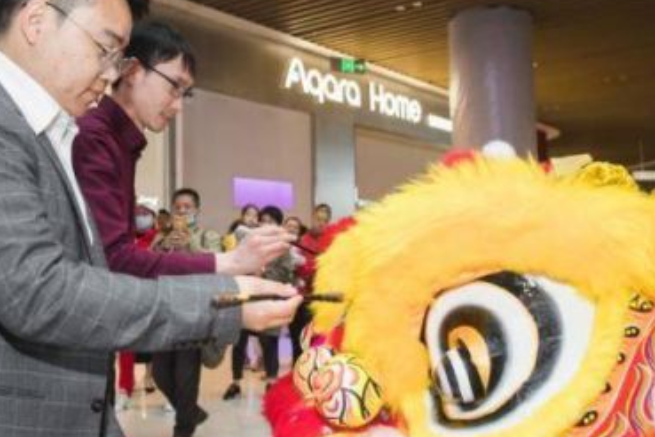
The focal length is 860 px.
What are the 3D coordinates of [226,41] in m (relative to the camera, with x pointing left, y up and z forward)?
(1.09, 1.90, 9.25)

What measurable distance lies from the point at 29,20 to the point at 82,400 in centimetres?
48

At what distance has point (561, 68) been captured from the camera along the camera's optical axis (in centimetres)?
1132

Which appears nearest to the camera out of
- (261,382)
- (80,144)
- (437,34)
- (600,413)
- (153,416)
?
(600,413)

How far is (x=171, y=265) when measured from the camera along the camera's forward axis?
1602 mm

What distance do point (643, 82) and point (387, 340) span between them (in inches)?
486

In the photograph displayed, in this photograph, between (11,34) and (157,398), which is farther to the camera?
(157,398)

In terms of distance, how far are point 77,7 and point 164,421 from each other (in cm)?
398

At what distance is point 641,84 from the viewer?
1249cm

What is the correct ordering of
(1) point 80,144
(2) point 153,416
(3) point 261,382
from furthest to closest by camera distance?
(3) point 261,382 > (2) point 153,416 > (1) point 80,144

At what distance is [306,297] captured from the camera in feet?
3.38

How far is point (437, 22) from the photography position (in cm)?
933

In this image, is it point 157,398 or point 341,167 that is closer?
point 157,398

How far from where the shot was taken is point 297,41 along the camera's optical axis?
998 cm

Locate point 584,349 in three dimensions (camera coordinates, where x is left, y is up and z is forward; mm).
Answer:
(-294, -149, 987)

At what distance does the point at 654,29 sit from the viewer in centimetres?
967

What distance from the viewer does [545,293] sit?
101 centimetres

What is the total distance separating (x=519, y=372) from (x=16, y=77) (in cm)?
71

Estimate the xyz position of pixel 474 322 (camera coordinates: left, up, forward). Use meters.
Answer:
(-0.17, -0.12, 1.02)

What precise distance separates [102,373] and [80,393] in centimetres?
4

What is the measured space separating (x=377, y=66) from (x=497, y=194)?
34.1 feet

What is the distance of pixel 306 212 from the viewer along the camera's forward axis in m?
10.4

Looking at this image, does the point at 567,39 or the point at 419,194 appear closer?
the point at 419,194
